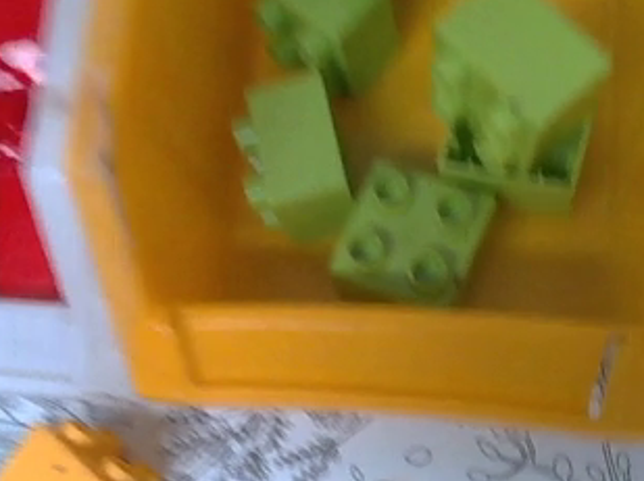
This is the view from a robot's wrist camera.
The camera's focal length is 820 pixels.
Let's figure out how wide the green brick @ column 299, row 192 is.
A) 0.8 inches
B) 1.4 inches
A

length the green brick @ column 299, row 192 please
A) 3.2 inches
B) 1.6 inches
B

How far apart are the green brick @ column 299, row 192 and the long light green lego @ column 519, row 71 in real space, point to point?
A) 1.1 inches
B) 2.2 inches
B

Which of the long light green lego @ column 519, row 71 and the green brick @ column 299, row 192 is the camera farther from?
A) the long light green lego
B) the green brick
B

